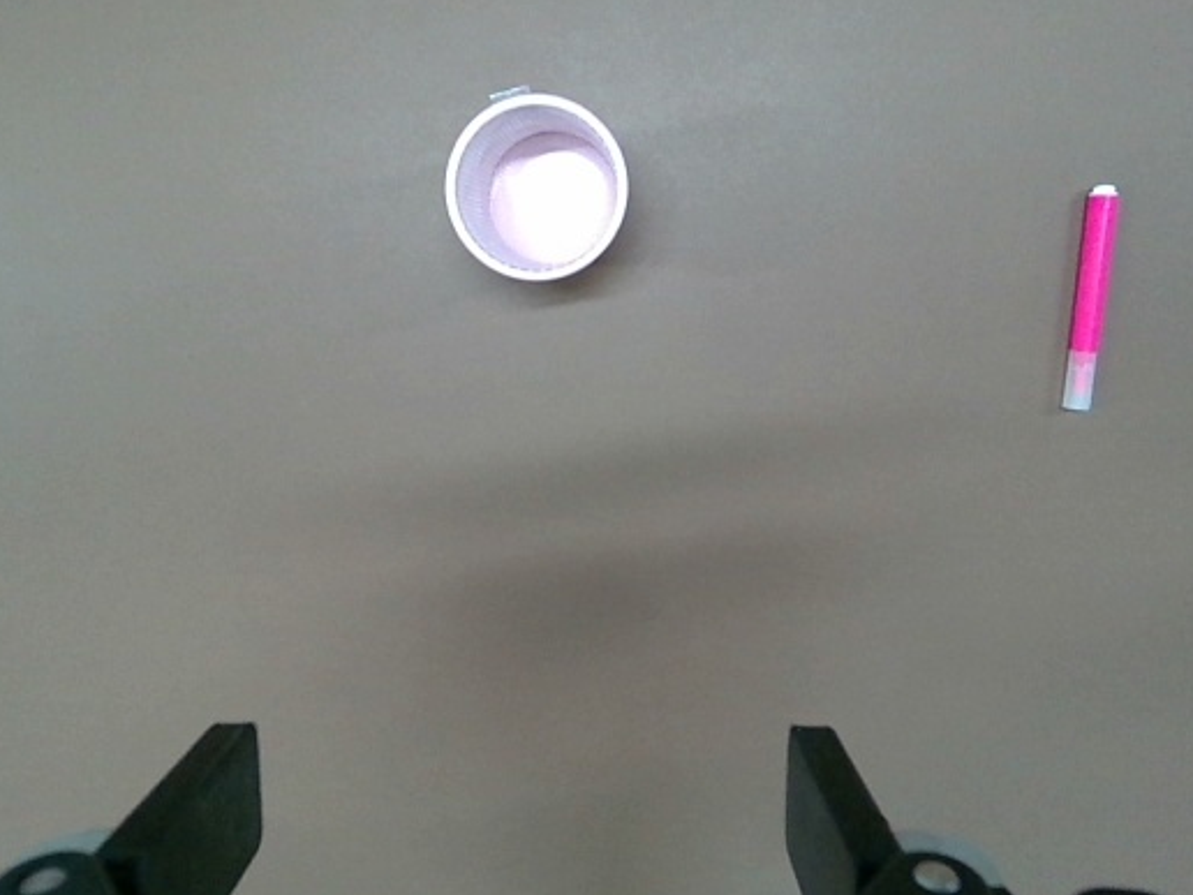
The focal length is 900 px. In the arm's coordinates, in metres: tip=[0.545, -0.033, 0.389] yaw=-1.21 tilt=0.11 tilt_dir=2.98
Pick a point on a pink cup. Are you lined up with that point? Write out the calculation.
Pink cup: at (535, 186)
Spot straight below the gripper: (600, 393)
Error right in the picture: about -0.034 m
Error up in the picture: about 0.123 m
Picture right, in the arm's axes = (cos(yaw), sin(yaw)) = (cos(-1.21), sin(-1.21)) = (0.353, -0.936)
Picture up, in the arm's axes = (-sin(yaw), cos(yaw)) = (0.936, 0.353)
Move = error right * picture right + error up * picture up = -0.034 * (0.353, -0.936) + 0.123 * (0.936, 0.353) = (0.103, 0.075) m
New position = tip + move = (0.545, -0.033) + (0.103, 0.075) = (0.648, 0.042) m
Distance to move = sqrt(0.103^2 + 0.075^2) = 0.127 m
Lined up (within 0.02 m)? 0.127 >= 0.02, so no
